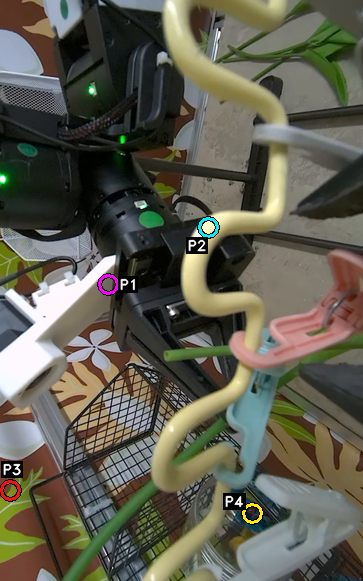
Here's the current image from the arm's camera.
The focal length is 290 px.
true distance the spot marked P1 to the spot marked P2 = 88 mm
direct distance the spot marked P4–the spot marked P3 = 270 mm
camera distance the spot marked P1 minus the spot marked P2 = 72 mm
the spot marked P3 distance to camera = 342 mm
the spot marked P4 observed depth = 283 mm
